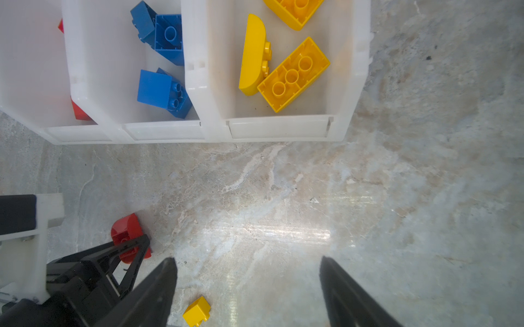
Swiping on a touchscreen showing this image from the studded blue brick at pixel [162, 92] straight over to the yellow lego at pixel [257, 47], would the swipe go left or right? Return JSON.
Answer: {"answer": "right"}
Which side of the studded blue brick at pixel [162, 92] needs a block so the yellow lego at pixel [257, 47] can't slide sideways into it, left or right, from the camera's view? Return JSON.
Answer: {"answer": "right"}
